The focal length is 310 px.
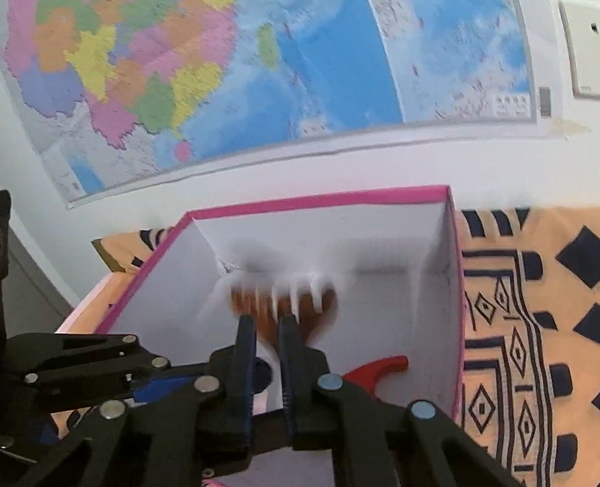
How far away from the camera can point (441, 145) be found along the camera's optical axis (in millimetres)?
253

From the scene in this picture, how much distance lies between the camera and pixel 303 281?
1.134 ft

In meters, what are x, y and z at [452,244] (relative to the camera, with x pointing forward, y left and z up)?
(0.215, -0.118, 0.000)

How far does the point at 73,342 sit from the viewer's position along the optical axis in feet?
0.385

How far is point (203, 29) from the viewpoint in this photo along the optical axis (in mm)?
248

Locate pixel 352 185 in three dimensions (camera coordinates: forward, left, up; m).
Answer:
(0.320, -0.057, 0.061)

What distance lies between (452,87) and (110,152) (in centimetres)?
49.3

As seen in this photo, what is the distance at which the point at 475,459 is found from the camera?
0.167ft

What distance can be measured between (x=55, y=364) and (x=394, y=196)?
0.260 metres

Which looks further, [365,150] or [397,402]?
[365,150]

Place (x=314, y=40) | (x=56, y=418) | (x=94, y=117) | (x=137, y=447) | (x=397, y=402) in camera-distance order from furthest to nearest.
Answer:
(x=94, y=117) → (x=56, y=418) → (x=314, y=40) → (x=397, y=402) → (x=137, y=447)

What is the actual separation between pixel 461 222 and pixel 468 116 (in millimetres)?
100

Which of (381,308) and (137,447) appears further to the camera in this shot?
(381,308)

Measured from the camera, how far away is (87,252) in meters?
0.751

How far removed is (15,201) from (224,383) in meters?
1.381

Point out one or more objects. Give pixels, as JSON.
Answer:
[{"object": "fork", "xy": [284, 303]}, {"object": "patterned cloth", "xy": [576, 333]}]

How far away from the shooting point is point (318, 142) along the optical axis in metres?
0.299

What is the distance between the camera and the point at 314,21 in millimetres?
217
